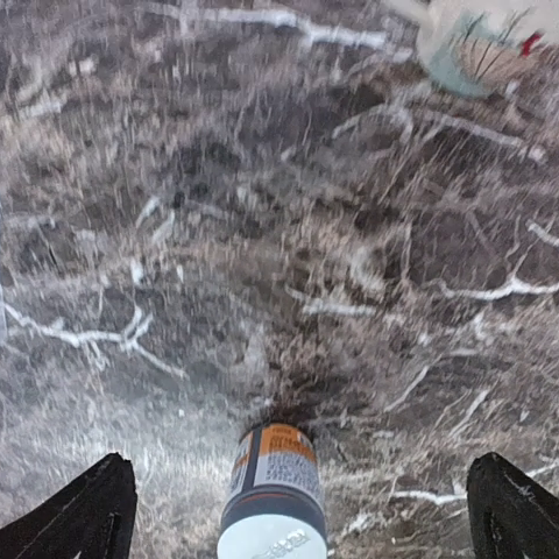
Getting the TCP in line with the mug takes 99 mm right and 129 mm up.
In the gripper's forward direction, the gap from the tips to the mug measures 164 mm.
